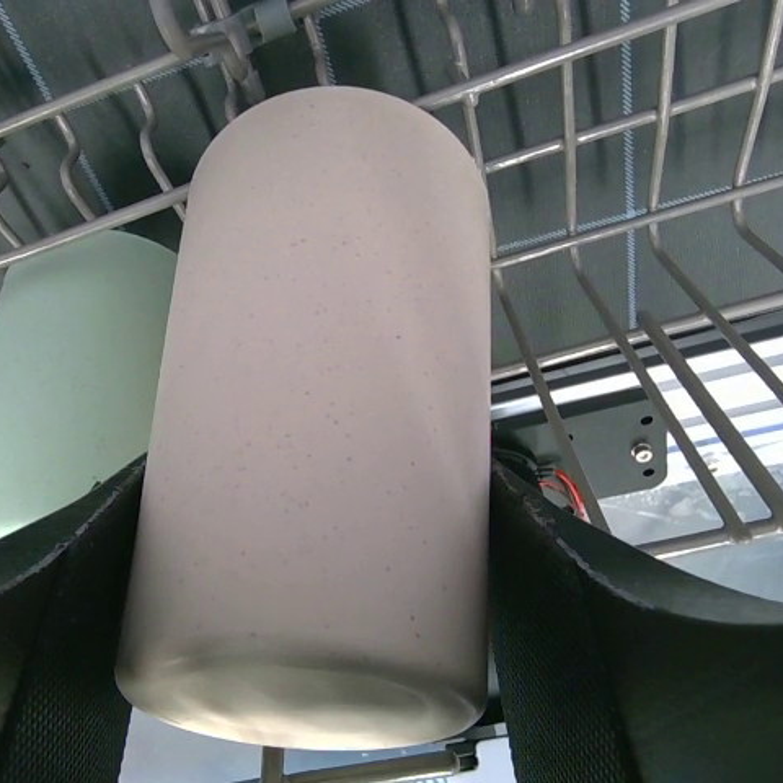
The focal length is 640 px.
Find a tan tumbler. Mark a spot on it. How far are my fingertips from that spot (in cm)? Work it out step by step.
Where the fingertips would meet: pixel (319, 468), depth ≈ 14.9 cm
Tan tumbler: pixel (305, 604), depth ≈ 8.9 cm
Ahead = object depth - fingertip depth = 8.9 - 14.9 = -6.0 cm
Right of the fingertips ≈ -0.1 cm
Down from the fingertips ≈ 1.2 cm
Total distance = √(ahead² + right² + down²) = √((-6.0)² + (-0.1)² + 1.2²) = 6.1 cm
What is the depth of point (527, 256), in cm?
23.5
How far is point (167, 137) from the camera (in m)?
0.248
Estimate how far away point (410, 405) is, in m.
0.105
